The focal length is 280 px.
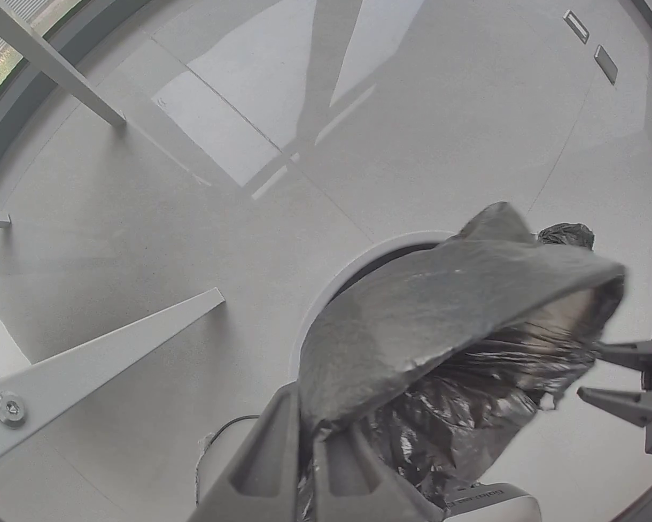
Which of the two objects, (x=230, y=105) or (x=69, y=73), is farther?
(x=230, y=105)

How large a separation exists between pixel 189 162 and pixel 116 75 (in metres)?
0.26

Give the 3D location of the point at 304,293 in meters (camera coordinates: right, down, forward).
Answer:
(-0.034, 0.053, 0.443)

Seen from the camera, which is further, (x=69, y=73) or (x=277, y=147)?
(x=277, y=147)

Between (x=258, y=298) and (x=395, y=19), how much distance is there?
62.1 cm

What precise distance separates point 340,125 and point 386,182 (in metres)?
0.13

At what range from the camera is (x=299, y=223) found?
0.44 meters

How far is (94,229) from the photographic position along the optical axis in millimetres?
378

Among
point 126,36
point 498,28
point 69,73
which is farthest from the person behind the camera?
point 498,28

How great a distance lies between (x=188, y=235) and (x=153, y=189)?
101 millimetres

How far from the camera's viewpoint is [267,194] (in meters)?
0.43

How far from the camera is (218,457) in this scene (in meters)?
0.43

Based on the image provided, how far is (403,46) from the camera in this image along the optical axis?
18.02 inches

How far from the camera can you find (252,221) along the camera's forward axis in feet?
1.40

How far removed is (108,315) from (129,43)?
532 millimetres

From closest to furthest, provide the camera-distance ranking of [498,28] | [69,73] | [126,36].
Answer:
[69,73] < [126,36] < [498,28]

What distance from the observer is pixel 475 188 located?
1.592 ft

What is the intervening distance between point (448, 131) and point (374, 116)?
0.490ft

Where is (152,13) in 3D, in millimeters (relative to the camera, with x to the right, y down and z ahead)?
(-347, -509, 369)

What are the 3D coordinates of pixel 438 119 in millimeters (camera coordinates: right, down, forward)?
(219, -264, 471)

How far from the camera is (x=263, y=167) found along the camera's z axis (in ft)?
1.39

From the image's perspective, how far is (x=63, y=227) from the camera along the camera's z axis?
1.193 feet

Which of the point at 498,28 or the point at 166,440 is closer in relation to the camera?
the point at 166,440
